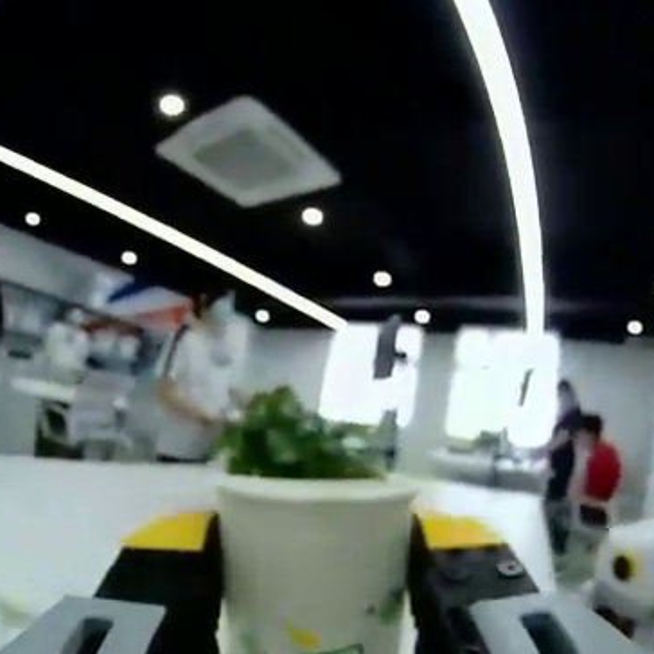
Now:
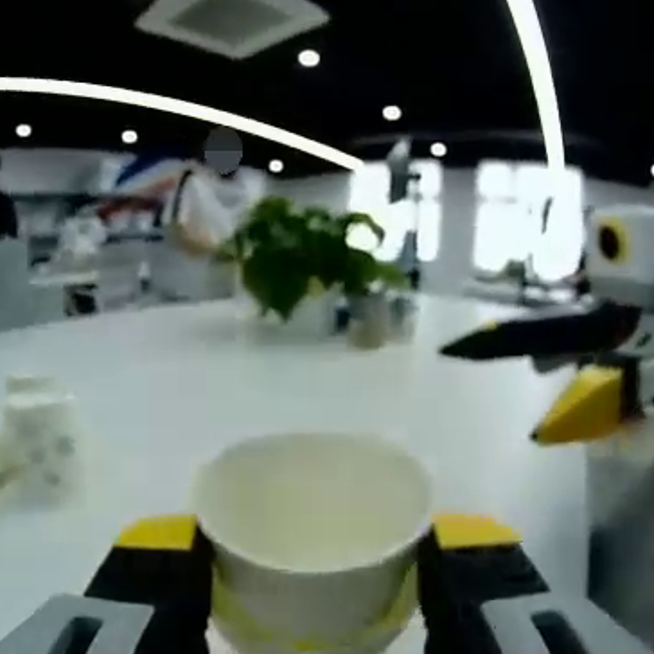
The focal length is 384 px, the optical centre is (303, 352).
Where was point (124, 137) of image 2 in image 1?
[124, 257]
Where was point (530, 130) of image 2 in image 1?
[512, 297]
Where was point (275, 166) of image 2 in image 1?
[262, 316]
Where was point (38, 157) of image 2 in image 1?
[40, 249]
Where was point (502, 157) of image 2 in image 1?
[482, 322]
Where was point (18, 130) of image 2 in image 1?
[28, 217]
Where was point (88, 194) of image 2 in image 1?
[79, 304]
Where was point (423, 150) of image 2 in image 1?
[407, 316]
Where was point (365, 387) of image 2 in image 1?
hidden
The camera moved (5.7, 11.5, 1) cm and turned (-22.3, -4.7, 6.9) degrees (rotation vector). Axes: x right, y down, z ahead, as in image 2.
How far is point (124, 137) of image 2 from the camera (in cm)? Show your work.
Same point in image 1: (124, 257)
Lens distortion: too large to triangulate
Depth ≈ 441.1 cm
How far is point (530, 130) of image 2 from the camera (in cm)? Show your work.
Same point in image 1: (512, 297)
Lens distortion: too large to triangulate
Depth ≈ 350.5 cm
